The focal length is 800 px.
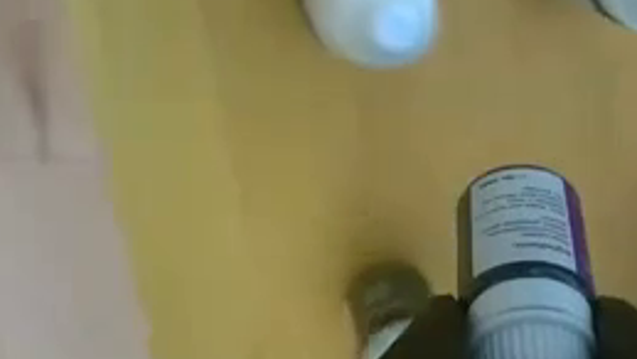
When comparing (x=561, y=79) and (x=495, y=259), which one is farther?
(x=561, y=79)

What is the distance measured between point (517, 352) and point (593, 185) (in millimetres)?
89

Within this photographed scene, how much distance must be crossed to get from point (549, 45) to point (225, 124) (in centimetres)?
6.4

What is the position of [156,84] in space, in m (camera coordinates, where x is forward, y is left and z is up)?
(0.147, 0.028, 0.017)

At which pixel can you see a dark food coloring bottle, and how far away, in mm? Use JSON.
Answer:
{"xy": [520, 276], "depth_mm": 97}

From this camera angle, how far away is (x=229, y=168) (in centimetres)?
15.5

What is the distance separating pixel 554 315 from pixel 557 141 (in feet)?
0.25

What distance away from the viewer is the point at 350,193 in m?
0.16

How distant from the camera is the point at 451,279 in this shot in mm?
170

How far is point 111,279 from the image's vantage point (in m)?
0.16

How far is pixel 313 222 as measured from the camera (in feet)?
0.53

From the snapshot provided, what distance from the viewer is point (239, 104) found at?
151 mm

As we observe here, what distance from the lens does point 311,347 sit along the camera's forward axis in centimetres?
17.2

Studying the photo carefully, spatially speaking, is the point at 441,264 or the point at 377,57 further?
the point at 441,264

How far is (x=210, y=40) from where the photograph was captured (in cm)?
14.6

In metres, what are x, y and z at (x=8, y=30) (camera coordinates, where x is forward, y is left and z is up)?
(0.141, 0.050, 0.024)
